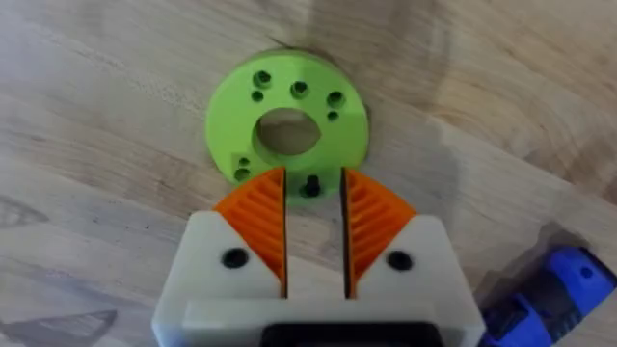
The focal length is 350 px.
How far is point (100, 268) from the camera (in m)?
0.267
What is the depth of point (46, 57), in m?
0.187
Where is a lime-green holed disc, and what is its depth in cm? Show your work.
Pixel: (285, 80)
Edge pixels: (213, 95), (365, 153)
Apparent size = √((365 - 213)² + (153 - 95)²) = 163 px
Real size ≈ 8.6 cm
Depth = focal length · real size / apparent size = 350 · 8.6 / 163 = 18.5 cm
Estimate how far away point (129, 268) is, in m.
0.267
